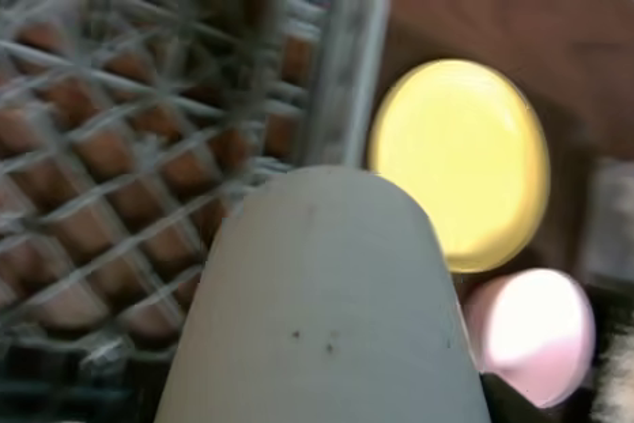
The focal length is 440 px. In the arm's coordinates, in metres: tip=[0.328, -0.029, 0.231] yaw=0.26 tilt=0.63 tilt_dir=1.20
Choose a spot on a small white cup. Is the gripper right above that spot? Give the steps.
Small white cup: pixel (538, 337)
Going straight down, the gripper lands at: (307, 402)
Offset right in the picture ≈ 0.338 m
Offset up in the picture ≈ -0.041 m (measured parallel to the ground, though from here the point appears above the landing spot)
Picture right, in the arm's axes = (cos(yaw), sin(yaw)) = (cos(0.26), sin(0.26)) = (0.966, 0.257)
Picture up, in the arm's axes = (-sin(yaw), cos(yaw)) = (-0.257, 0.966)
Move = offset right * picture right + offset up * picture up = 0.338 * (0.966, 0.257) + (-0.041) * (-0.257, 0.966) = (0.337, 0.047) m
Goal = tip + move = (0.328, -0.029) + (0.337, 0.047) = (0.665, 0.018) m
Length of the move = sqrt(0.337^2 + 0.047^2) = 0.340 m
Lined up (within 0.02 m)? 0.340 >= 0.02, so no
